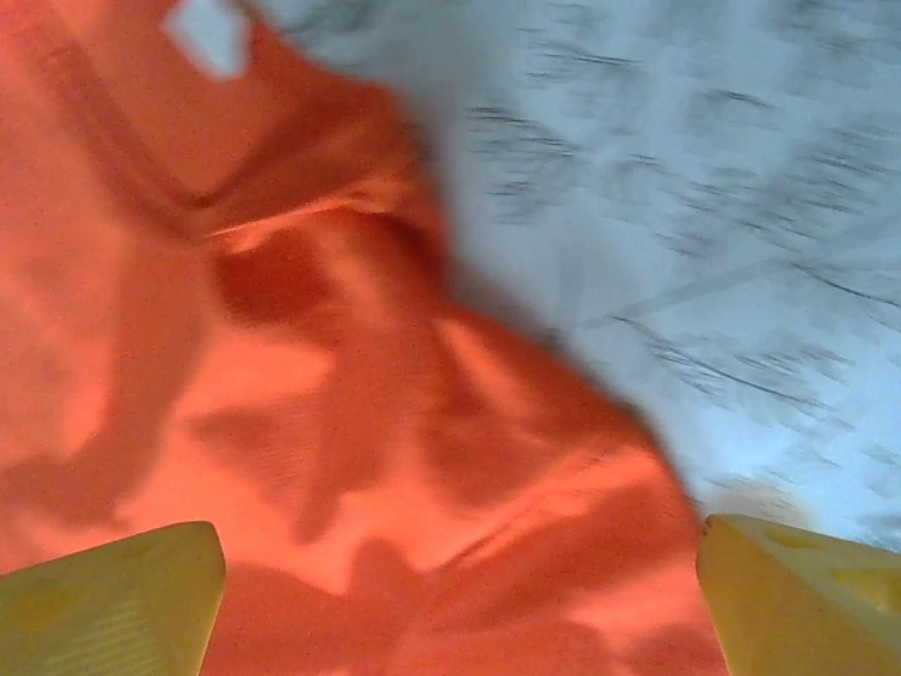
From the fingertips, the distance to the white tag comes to 16.5 centimetres.
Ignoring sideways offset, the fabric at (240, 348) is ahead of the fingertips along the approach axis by 9.0 centimetres.
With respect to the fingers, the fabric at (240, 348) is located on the left.
